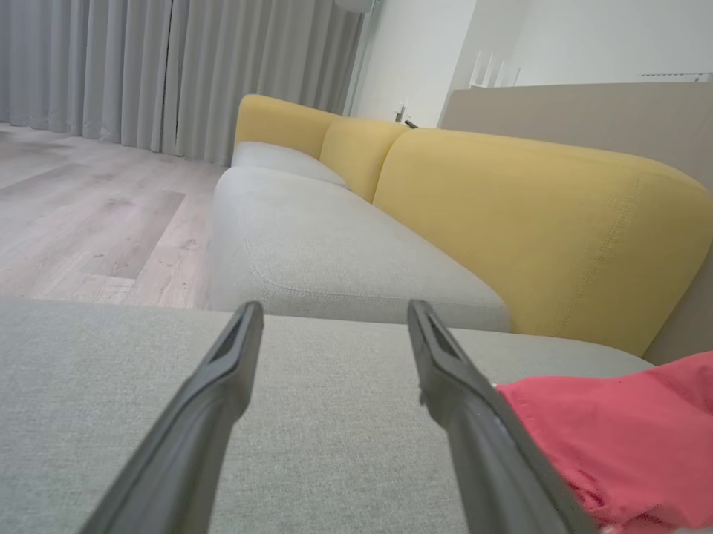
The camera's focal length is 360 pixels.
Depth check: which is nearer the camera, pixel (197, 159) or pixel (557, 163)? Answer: pixel (557, 163)
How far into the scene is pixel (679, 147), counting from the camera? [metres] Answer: 0.86
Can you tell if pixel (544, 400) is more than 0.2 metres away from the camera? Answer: Yes
